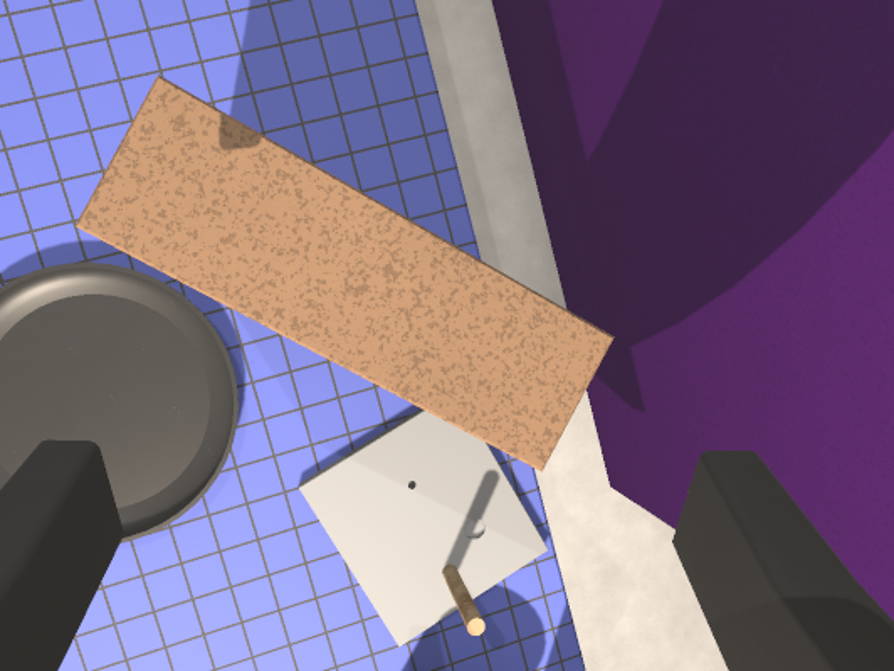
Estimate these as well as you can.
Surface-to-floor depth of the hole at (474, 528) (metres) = 0.003
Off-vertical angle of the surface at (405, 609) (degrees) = 90
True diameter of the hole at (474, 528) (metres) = 0.012
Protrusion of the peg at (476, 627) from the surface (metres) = 0.063
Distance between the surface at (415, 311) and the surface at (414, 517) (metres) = 0.222
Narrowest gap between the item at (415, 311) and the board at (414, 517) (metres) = 0.012
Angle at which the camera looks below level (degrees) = 78
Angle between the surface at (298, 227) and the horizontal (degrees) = 0
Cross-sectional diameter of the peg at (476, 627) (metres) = 0.009
